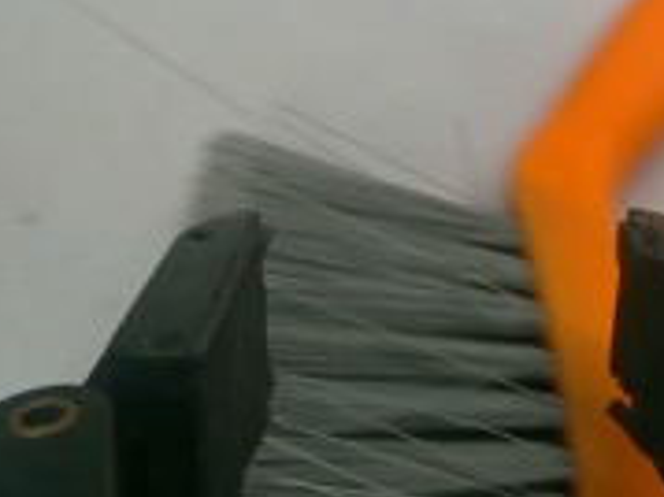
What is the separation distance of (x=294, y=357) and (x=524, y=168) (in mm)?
60

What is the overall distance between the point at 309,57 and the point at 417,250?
2.26 inches

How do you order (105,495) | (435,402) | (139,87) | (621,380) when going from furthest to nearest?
(139,87), (435,402), (621,380), (105,495)

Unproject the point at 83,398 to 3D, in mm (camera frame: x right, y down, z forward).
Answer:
(-21, 12, 69)

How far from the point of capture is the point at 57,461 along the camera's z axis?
62 millimetres

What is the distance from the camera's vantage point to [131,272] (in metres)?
0.162

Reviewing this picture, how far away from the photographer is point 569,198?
147 mm

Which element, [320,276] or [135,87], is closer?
[320,276]

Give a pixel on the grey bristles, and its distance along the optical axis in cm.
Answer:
(402, 324), 14.2 cm

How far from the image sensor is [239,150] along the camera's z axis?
17.3cm

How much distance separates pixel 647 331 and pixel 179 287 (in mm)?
51

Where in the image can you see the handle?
(621, 157)

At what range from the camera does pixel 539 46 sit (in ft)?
0.577

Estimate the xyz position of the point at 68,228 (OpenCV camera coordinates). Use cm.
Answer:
(-5.4, -0.4, 17.0)

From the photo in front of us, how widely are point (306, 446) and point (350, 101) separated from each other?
8.0 cm

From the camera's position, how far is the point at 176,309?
77 millimetres

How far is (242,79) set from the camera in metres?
0.183

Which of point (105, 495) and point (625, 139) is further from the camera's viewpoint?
point (625, 139)

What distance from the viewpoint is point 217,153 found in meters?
0.174
